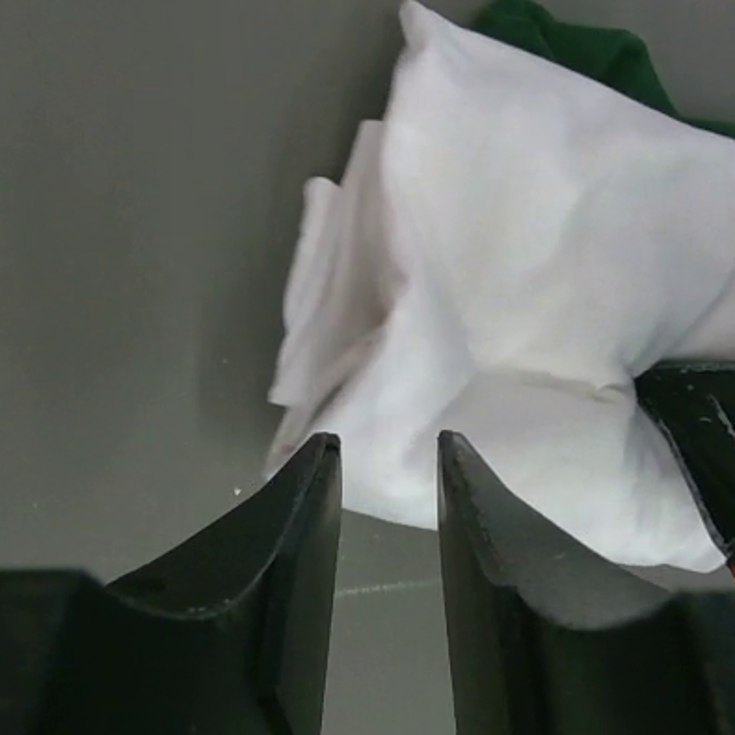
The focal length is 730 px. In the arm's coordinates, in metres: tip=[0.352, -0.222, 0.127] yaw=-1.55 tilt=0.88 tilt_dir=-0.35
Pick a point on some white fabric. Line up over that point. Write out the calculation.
White fabric: pixel (531, 239)
Spot straight below the gripper: (261, 394)
Offset right in the image ≈ 0.081 m
Offset up in the image ≈ 0.051 m
Image right, in the arm's axes = (cos(yaw), sin(yaw)) = (cos(-1.55), sin(-1.55)) = (0.021, -1.000)
Image up, in the arm's axes = (-sin(yaw), cos(yaw)) = (1.000, 0.021)
Move = offset right × image right + offset up × image up = 0.081 × (0.021, -1.000) + 0.051 × (1.000, 0.021) = (0.053, -0.080) m
Goal = tip + move = (0.352, -0.222) + (0.053, -0.080) = (0.405, -0.302) m
Distance to move = √(0.053² + (-0.080)²) = 0.096 m
Lined up before the move (within 0.02 m)? 0.096 ≥ 0.02, so no
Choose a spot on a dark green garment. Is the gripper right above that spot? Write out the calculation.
Dark green garment: pixel (609, 56)
Spot straight below the gripper: (261, 394)
Offset right in the image ≈ 0.124 m
Offset up in the image ≈ 0.119 m
Image right, in the arm's axes = (cos(yaw), sin(yaw)) = (cos(-1.55), sin(-1.55)) = (0.021, -1.000)
Image up, in the arm's axes = (-sin(yaw), cos(yaw)) = (1.000, 0.021)
Move = offset right × image right + offset up × image up = 0.124 × (0.021, -1.000) + 0.119 × (1.000, 0.021) = (0.122, -0.122) m
Goal = tip + move = (0.352, -0.222) + (0.122, -0.122) = (0.474, -0.344) m
Distance to move = √(0.122² + (-0.122)²) = 0.173 m
Lined up (within 0.02 m)? 0.173 ≥ 0.02, so no
